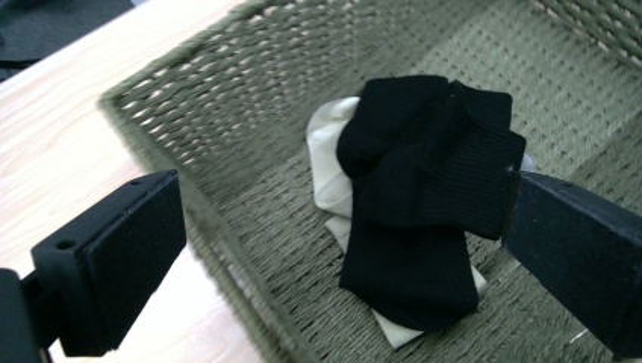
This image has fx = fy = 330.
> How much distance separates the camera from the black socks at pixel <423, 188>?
8.0 inches
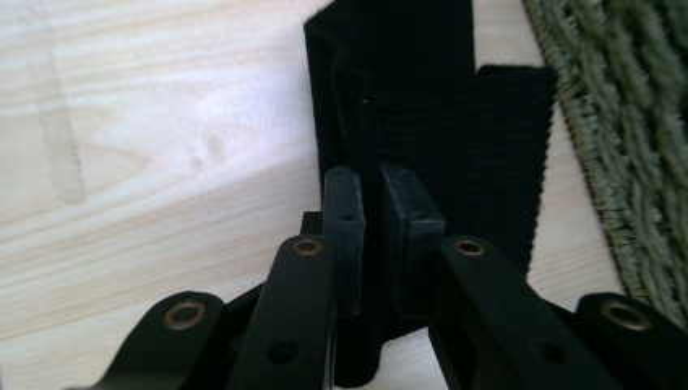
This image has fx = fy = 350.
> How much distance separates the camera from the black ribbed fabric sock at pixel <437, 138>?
4.2 inches
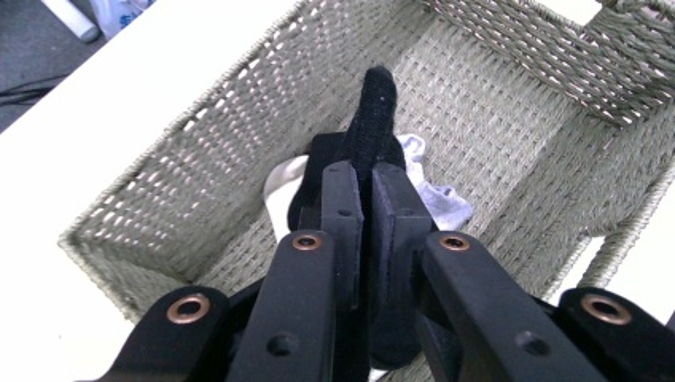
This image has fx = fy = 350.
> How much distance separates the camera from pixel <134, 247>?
10.6 inches
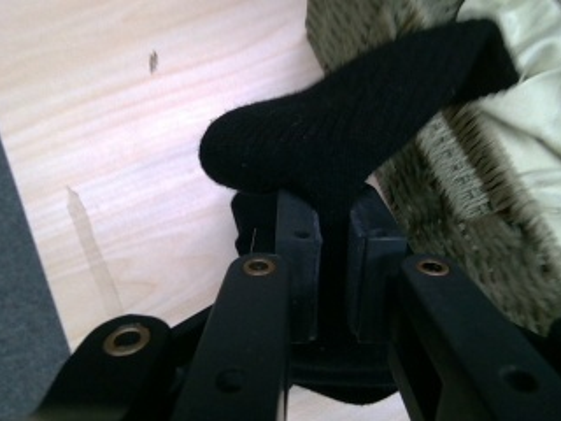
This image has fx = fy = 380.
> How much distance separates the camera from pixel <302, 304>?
3.4 inches
